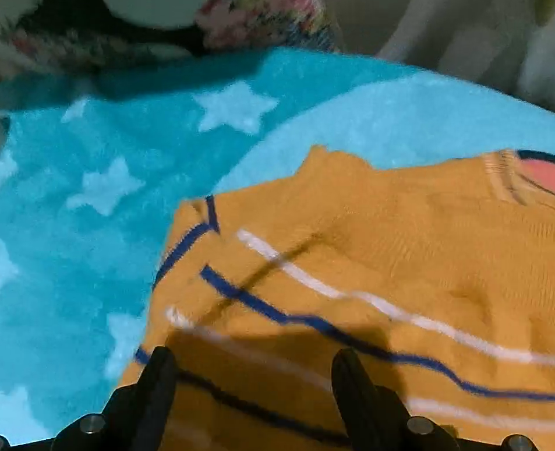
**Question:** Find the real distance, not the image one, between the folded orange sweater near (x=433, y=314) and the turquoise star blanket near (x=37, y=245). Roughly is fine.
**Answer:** 0.24 meters

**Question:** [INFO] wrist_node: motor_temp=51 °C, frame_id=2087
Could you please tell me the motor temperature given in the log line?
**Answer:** The motor temperature is 51 °C.

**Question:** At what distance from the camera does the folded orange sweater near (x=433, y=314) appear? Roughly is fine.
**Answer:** 0.14 meters

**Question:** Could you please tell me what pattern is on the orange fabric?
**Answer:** Stripes

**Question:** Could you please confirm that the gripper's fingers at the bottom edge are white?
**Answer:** Black

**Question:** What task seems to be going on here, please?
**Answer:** Handling or folding a garment

